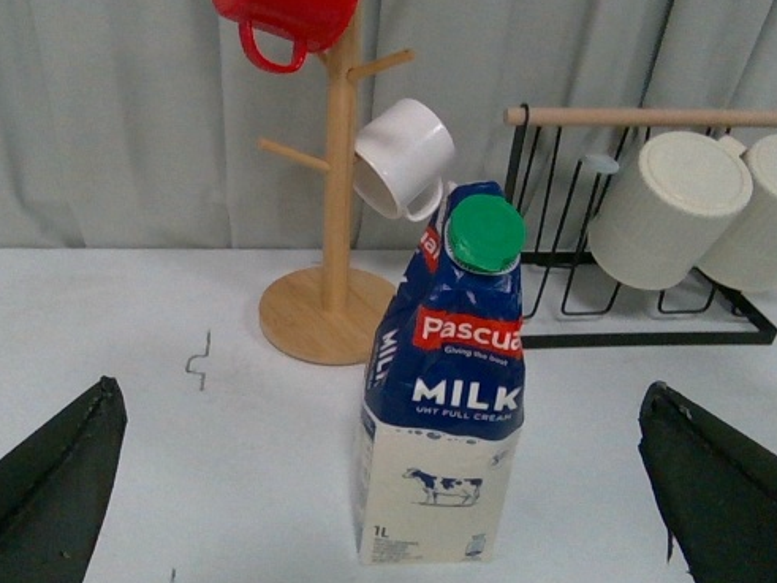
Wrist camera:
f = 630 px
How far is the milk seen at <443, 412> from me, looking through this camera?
about 272 millimetres

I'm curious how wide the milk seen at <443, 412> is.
about 72 millimetres

